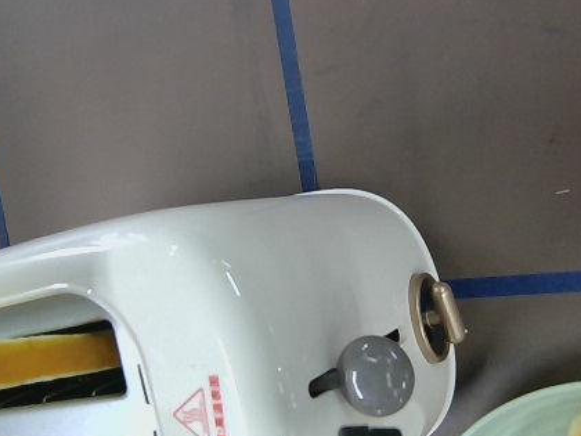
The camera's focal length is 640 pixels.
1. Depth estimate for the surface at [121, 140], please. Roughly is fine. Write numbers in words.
Forty centimetres
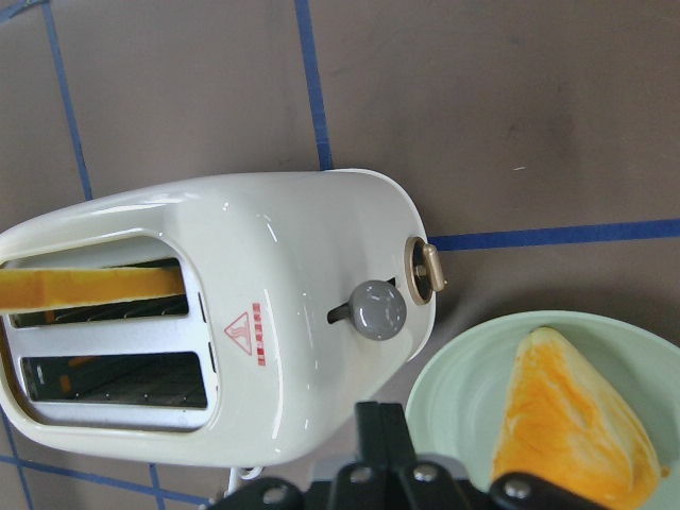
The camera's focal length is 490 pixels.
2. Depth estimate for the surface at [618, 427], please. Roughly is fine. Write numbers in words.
Twenty-seven centimetres
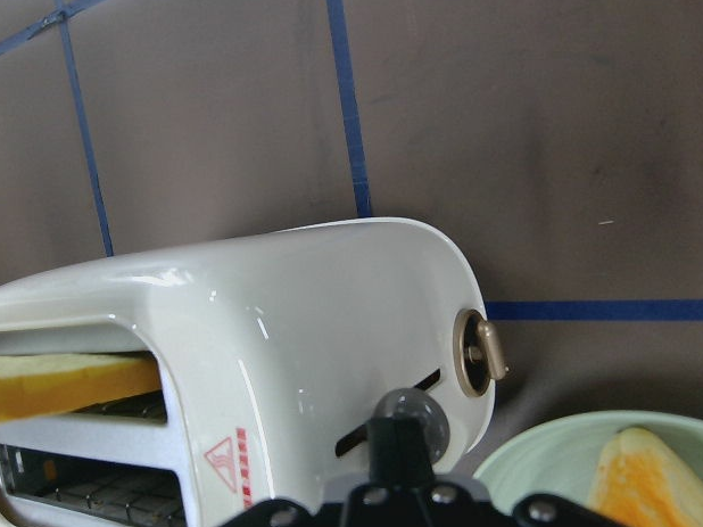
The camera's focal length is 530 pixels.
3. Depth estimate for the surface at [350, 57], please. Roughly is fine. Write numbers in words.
Twenty-nine centimetres
